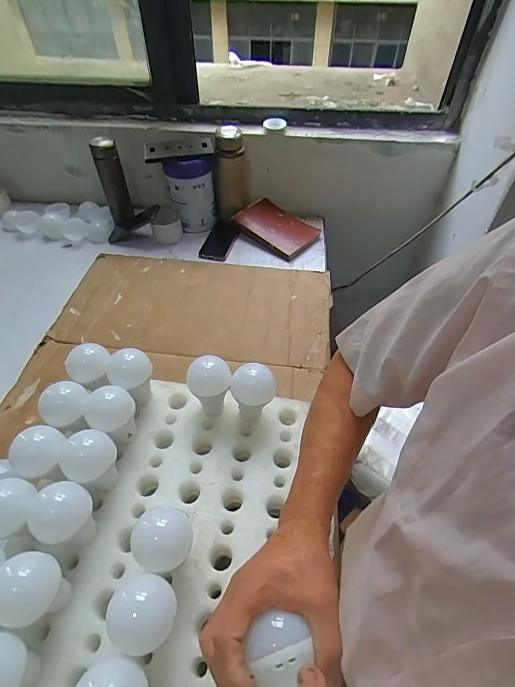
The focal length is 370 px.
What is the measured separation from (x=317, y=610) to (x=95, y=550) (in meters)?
0.32

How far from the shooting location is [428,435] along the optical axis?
285 millimetres

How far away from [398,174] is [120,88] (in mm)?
764

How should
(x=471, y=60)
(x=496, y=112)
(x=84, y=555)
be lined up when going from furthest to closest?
(x=496, y=112)
(x=471, y=60)
(x=84, y=555)

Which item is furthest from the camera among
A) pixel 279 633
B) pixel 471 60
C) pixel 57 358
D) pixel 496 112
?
pixel 496 112

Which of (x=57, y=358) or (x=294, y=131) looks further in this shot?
(x=294, y=131)

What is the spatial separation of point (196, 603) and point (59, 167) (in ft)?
3.78

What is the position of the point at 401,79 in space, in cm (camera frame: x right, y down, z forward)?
(52.5, -96.2, 136.4)

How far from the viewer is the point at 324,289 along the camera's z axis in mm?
907

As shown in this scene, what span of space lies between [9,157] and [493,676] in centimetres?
142.1

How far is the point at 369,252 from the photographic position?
3.762 ft

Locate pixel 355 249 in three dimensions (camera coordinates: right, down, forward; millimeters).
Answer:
(300, -288, 1144)

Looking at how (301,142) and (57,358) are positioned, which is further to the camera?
(301,142)

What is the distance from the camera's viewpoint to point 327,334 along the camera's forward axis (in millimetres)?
806

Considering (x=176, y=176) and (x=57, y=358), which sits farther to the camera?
(x=176, y=176)

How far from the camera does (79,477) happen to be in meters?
0.46

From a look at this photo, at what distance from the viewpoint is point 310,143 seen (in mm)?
964

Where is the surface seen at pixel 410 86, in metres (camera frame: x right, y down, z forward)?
(0.504, -0.848, 1.235)

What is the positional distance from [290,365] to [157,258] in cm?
47.8

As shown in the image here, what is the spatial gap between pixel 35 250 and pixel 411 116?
41.56 inches

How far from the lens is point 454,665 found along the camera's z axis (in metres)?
0.24

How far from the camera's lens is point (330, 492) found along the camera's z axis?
0.35 m

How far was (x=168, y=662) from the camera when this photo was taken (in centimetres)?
40.4
